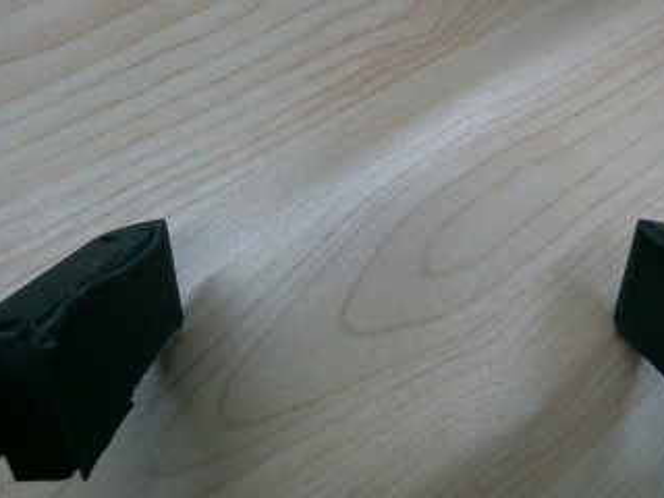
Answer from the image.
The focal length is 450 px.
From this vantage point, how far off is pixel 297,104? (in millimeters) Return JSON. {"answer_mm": 117}
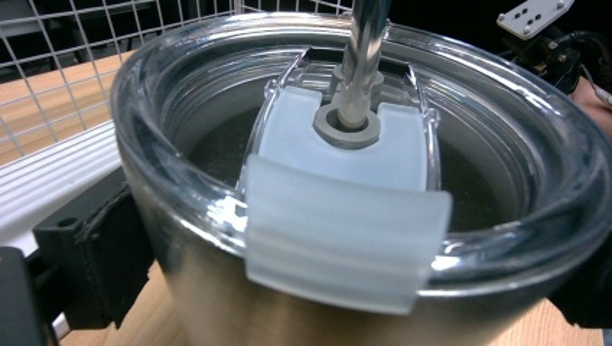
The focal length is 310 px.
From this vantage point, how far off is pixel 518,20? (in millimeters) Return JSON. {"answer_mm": 301}
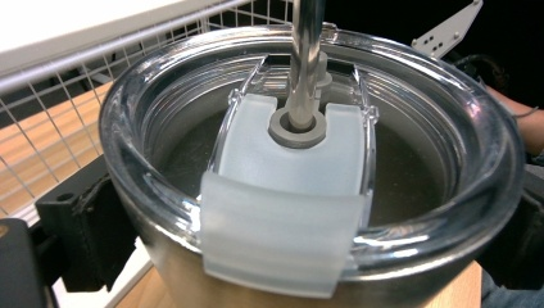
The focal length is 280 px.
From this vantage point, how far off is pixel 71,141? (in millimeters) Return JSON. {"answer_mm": 368}
